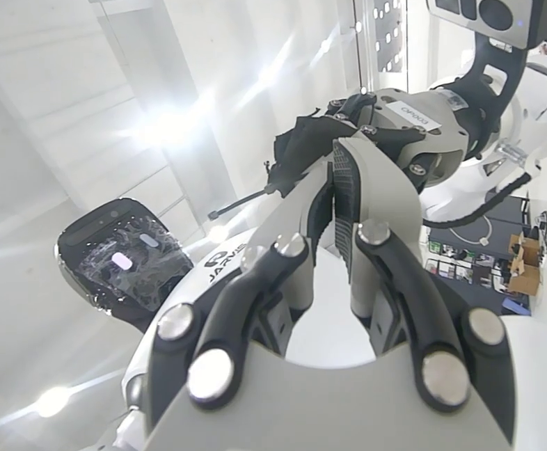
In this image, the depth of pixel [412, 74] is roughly 678.4 centimetres.
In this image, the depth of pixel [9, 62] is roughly 363.6 centimetres.
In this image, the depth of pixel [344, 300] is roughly 41.7 centimetres.
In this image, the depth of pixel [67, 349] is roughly 476.4 centimetres.
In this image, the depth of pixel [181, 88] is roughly 480.2 centimetres.
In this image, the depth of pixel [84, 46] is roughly 397.3 centimetres.
